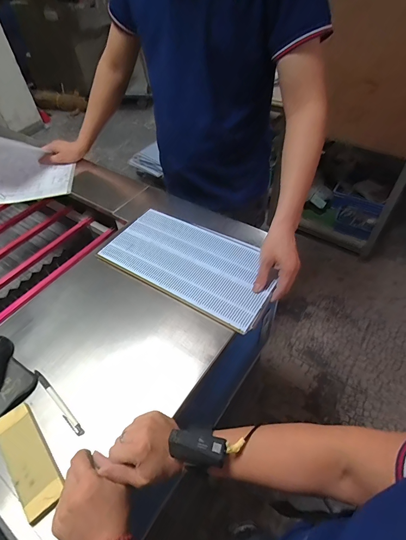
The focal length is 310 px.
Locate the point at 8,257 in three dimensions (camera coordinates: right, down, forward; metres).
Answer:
(-0.673, -0.044, 1.087)

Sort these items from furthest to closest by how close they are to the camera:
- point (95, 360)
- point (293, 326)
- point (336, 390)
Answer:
1. point (293, 326)
2. point (336, 390)
3. point (95, 360)

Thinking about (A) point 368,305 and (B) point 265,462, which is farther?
(A) point 368,305

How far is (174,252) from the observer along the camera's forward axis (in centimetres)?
69.2

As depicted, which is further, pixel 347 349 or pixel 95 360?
pixel 347 349

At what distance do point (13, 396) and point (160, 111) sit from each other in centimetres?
69.6

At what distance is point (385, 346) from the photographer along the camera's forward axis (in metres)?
1.532

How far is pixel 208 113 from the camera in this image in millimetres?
732

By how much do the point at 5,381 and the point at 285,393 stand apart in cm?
127.9

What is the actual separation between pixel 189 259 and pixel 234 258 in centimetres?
9.8

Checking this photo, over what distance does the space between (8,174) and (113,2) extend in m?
0.537

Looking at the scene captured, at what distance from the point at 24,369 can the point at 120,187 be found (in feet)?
2.328

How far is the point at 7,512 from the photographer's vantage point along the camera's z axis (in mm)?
416

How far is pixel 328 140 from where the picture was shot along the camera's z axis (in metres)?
1.667

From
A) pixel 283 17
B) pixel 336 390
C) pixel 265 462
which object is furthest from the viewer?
pixel 336 390

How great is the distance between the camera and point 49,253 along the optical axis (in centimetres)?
107.1

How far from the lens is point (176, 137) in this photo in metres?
0.822

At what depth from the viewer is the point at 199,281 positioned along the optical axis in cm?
63.4

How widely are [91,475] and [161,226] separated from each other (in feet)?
1.697

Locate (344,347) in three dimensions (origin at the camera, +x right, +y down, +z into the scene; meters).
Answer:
(0.705, 0.385, 1.562)

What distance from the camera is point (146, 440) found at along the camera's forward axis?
1.335ft

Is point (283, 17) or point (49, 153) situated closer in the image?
point (283, 17)

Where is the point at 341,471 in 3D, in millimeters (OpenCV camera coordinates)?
(156, 227, 353)
